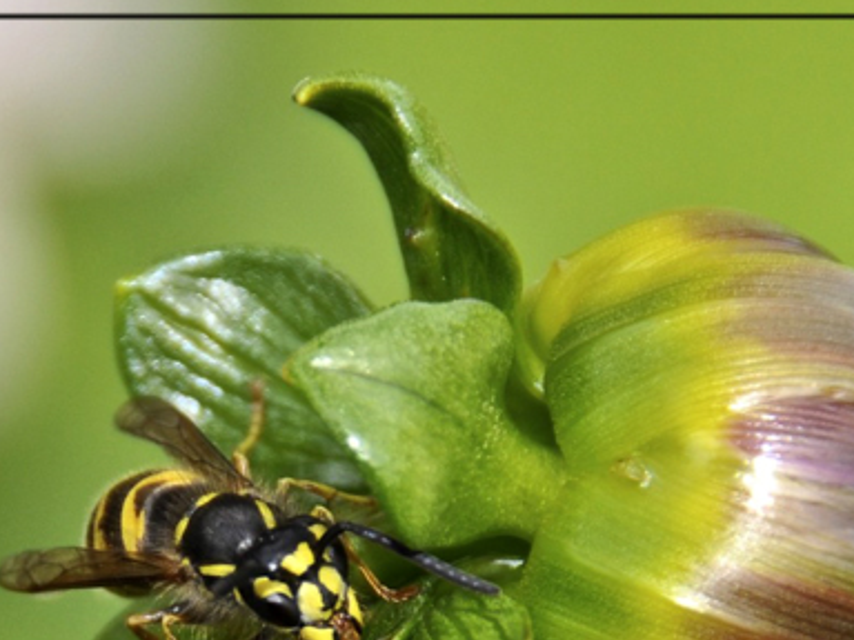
How far is the wasp at 223,561 from me, looking through this camera?
(A) 41 mm
(B) 77 mm
Answer:
(B)
